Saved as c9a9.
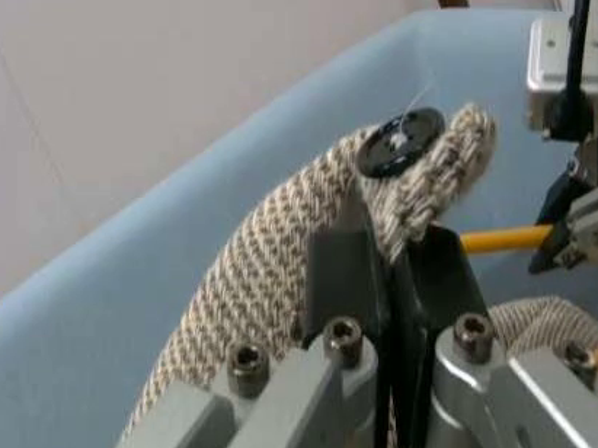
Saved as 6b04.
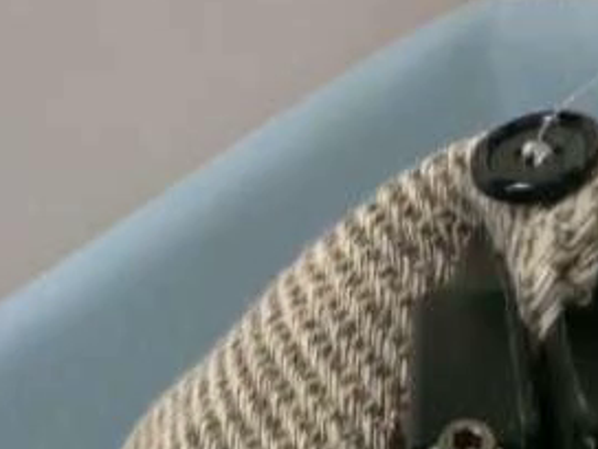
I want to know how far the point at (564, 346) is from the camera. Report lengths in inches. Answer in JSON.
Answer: {"answer_in": 4.1}
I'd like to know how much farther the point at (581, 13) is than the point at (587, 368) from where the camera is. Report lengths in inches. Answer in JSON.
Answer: {"answer_in": 24.9}
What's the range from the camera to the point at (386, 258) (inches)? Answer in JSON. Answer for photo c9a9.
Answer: {"answer_in": 4.7}
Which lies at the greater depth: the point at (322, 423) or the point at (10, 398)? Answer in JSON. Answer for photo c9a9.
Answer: {"answer": "point at (10, 398)"}
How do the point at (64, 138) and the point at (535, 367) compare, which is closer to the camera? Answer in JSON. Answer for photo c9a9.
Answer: {"answer": "point at (535, 367)"}
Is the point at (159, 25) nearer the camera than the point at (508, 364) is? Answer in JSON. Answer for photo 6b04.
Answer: {"answer": false}
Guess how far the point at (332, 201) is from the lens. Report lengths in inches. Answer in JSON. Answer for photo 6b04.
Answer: {"answer_in": 29.6}
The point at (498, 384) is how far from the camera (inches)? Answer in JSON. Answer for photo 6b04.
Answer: {"answer_in": 4.0}
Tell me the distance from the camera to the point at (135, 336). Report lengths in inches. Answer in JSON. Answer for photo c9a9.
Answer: {"answer_in": 25.3}
